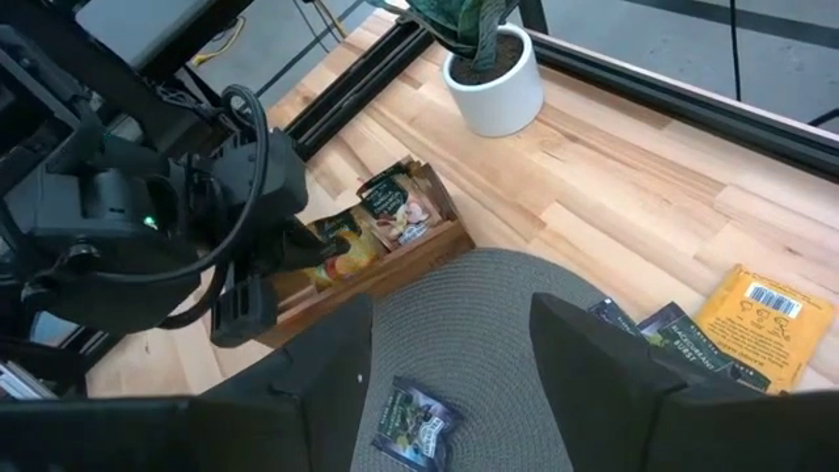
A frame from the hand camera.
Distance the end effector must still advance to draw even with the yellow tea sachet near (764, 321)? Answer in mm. 159 mm
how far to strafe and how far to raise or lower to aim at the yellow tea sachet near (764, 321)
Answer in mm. Right 233 mm / down 102 mm
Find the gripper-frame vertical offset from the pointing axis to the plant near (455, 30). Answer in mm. Up 99 mm
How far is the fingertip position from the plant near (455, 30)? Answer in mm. 356 mm
